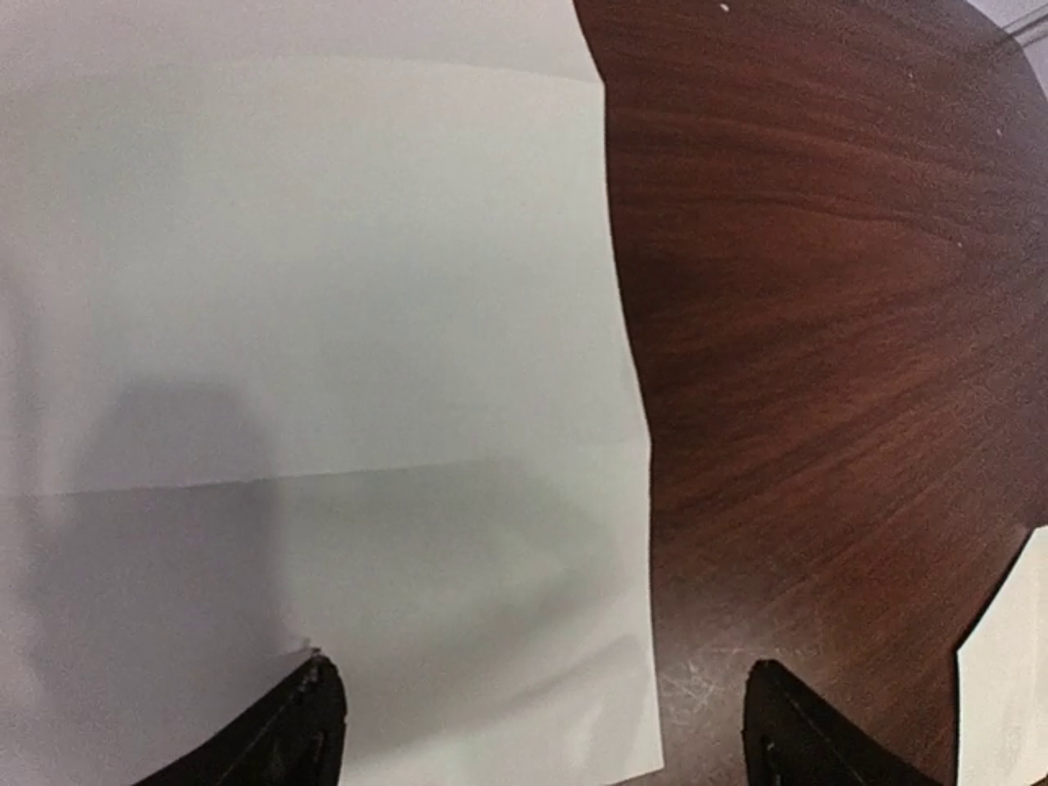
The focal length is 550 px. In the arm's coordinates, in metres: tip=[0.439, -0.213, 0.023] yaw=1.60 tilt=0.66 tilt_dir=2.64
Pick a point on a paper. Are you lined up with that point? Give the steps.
Paper: pixel (321, 400)
Going straight down, the gripper lands at: (517, 669)
Offset right in the image ~ -0.039 m
Offset up in the image ~ 0.055 m
Image right, in the arm's axes = (cos(yaw), sin(yaw)) = (cos(1.60), sin(1.60)) = (-0.029, 1.000)
Image up, in the arm's axes = (-sin(yaw), cos(yaw)) = (-1.000, -0.029)
Move = offset right * image right + offset up * image up = -0.039 * (-0.029, 1.000) + 0.055 * (-1.000, -0.029) = (-0.054, -0.041) m
New position = tip + move = (0.439, -0.213) + (-0.054, -0.041) = (0.385, -0.254) m
Distance to move = sqrt((-0.054)**2 + (-0.041)**2) = 0.068 m
Lined up (within 0.02 m)? 0.068 >= 0.02, so no
